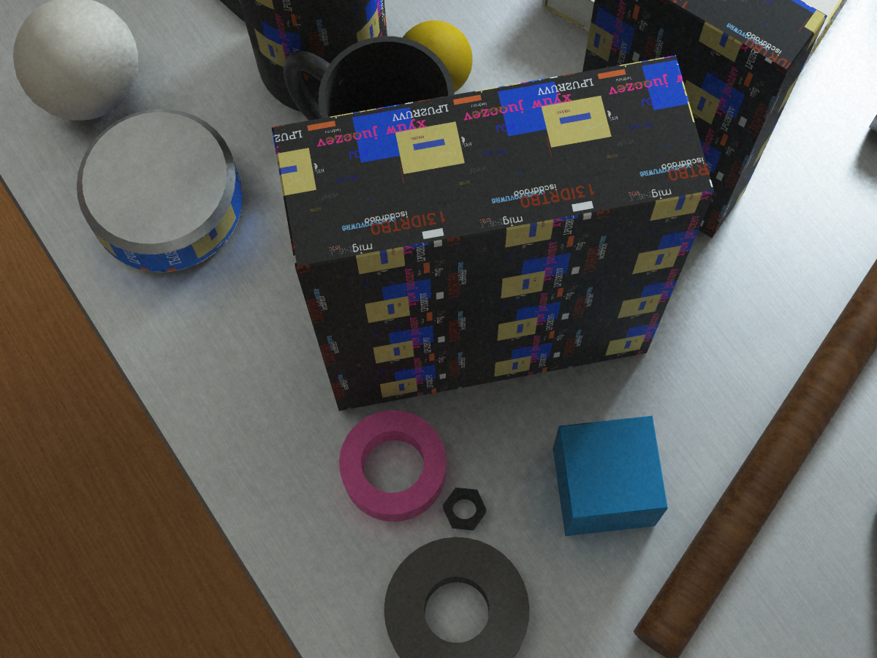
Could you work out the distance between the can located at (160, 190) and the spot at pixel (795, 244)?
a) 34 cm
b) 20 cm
a) 34 cm
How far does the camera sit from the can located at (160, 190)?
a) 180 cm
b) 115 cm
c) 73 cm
c) 73 cm
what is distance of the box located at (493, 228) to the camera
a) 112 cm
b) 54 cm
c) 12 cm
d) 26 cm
b) 54 cm
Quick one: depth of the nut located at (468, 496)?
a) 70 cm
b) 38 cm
a) 70 cm
